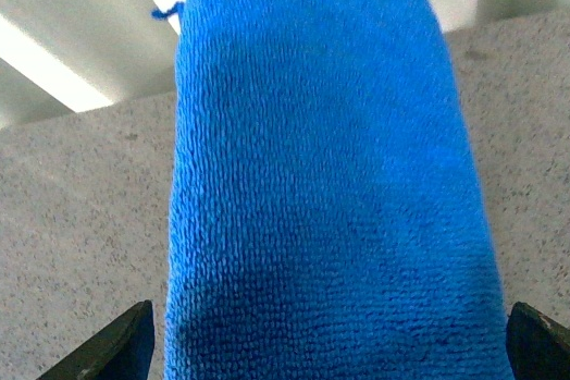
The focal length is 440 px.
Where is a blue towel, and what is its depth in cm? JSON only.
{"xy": [319, 211], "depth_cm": 12.0}
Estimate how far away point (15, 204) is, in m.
0.403
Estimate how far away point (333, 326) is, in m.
0.108
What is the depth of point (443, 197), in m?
0.134
